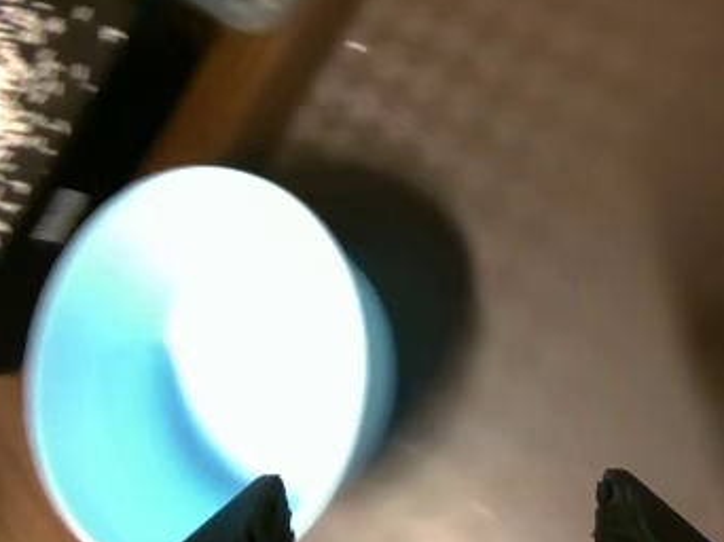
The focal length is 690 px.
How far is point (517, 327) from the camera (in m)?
0.212
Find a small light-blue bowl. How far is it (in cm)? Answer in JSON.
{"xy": [210, 365], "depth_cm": 24.7}
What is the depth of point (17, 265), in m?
0.255
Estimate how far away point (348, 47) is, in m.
0.251
